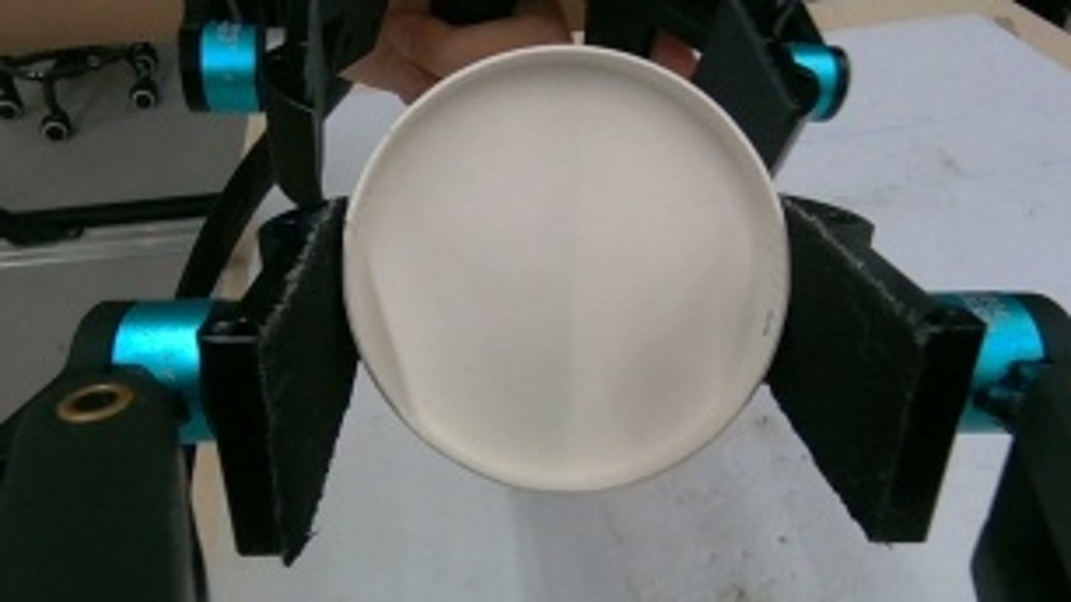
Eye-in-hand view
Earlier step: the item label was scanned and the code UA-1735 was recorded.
Q: How wide must the gripper open to fit around the paper cup at (565, 264)? I need it in centimetres.
A: It's about 5.5 centimeters across.
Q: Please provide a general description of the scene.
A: A black gripper with bright blue fittings holds a round, off-white object between its jaws above a white surface. Part of a person's hand is visible behind the object, and a wheeled base stands on the grey floor in the upper left.
Q: The paper cup at (565, 264) is how far from the camera? I need it in centimetres.
A: Roughly 9.9 centimeters from the viewpoint.
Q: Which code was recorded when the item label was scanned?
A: The recorded code was UA-1735.
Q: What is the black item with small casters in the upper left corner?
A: A wheeled base, likely of a chair
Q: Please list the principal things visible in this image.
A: Round off-white object, black gripper jaws, hand, white surface, wheeled base
